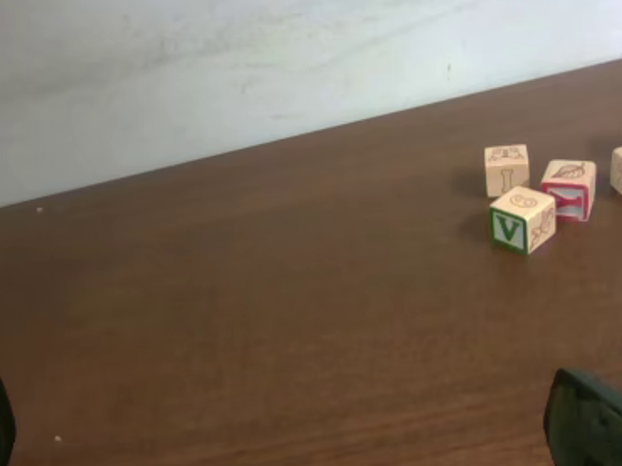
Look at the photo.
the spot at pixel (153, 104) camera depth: 602 mm
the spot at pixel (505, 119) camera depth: 538 mm
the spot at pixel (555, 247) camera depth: 369 mm
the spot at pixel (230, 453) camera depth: 293 mm
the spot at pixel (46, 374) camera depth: 377 mm
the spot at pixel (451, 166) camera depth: 488 mm
